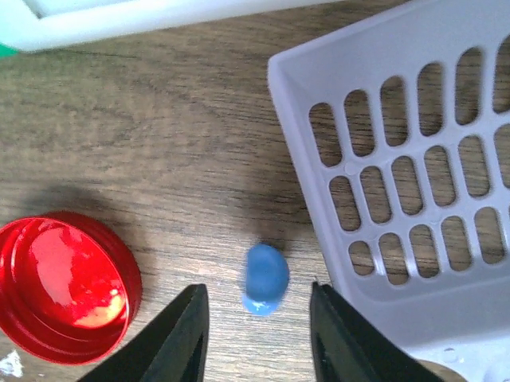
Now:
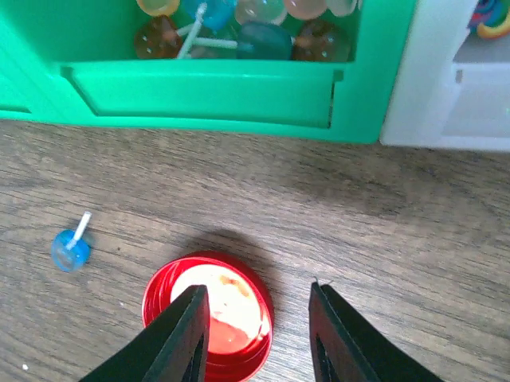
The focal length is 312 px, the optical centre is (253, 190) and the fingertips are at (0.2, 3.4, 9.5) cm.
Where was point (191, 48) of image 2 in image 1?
out of view
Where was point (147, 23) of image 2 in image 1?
out of view
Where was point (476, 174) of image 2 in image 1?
[189, 75]
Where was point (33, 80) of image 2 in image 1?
out of view
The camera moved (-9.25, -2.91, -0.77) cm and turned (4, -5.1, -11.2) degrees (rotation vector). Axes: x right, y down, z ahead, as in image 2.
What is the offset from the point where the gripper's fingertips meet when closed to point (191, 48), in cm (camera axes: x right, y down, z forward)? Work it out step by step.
In image 1: out of view, so can't triangulate
Depth by eye: about 12.9 cm
Right of the camera = (x - centre x) * depth / focal length = (191 - 253) * 12.9 / 312 = -2.6 cm
Down from the camera = (y - centre y) * depth / focal length = (48 - 190) * 12.9 / 312 = -5.9 cm
Offset = (right, down, depth) - fingertips = (-2.6, -5.9, 12.9) - (0.2, 3.4, 9.5) = (-2.8, -9.3, 3.4) cm
Would the fingertips close on that exact spot? no
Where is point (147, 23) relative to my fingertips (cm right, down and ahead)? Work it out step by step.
In image 1: out of view, so can't triangulate
Depth by eye: about 13.6 cm
Right of the camera = (x - centre x) * depth / focal length = (147 - 253) * 13.6 / 312 = -4.6 cm
Down from the camera = (y - centre y) * depth / focal length = (23 - 190) * 13.6 / 312 = -7.3 cm
Offset = (right, down, depth) - fingertips = (-4.6, -7.3, 13.6) - (0.2, 3.4, 9.5) = (-4.8, -10.7, 4.1) cm
Would the fingertips close on that exact spot? no
